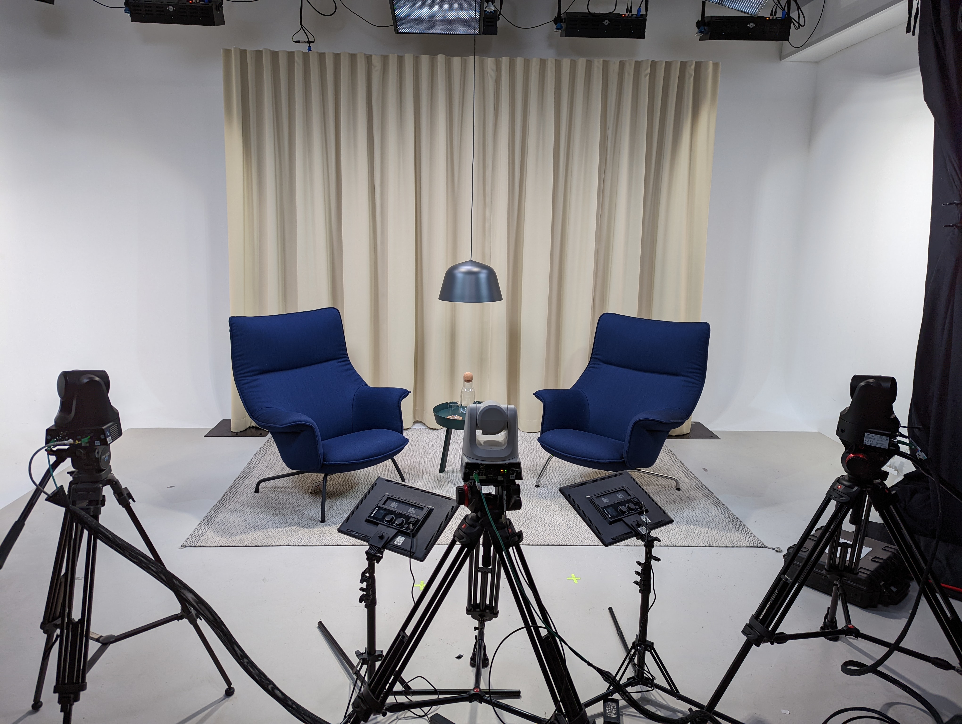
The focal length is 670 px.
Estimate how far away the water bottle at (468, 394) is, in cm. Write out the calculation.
Edge pixels: (464, 373), (464, 411)
Actual size ≈ 24.8 cm
Size in the image = 411 − 373 = 38 px
Distance = focal length × actual size / size in the image = 670 × 24.8 / 38 = 437.3 cm
